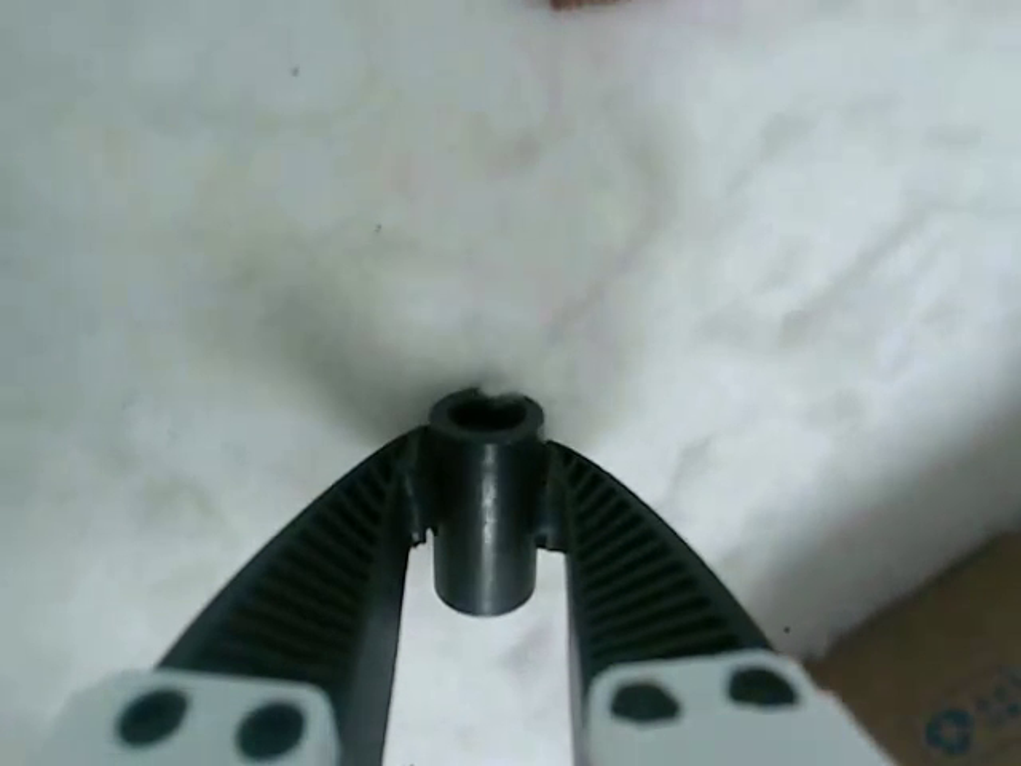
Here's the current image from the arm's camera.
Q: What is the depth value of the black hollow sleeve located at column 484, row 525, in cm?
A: 12.8 centimetres.
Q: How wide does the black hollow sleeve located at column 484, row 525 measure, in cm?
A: 2.0 centimetres.
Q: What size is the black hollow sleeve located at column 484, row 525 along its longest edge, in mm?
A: 41 millimetres.
